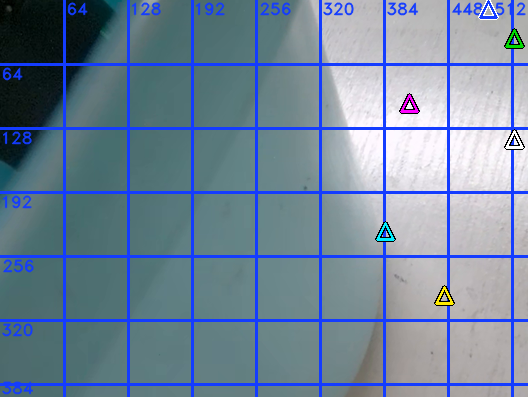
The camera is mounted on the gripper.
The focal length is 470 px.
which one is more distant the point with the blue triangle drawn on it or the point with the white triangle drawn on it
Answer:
point with the blue triangle drawn on it
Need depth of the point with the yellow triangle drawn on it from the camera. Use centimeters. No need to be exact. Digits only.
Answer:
20
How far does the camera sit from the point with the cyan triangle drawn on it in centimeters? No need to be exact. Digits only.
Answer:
22
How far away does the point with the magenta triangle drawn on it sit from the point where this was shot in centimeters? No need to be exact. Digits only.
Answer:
24
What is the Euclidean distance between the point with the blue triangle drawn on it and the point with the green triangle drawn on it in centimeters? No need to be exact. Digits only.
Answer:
2
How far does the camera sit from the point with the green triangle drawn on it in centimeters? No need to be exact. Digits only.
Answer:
23
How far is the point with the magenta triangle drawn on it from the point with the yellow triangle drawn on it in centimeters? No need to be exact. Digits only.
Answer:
9
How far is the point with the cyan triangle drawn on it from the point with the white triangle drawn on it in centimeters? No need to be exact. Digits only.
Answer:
7
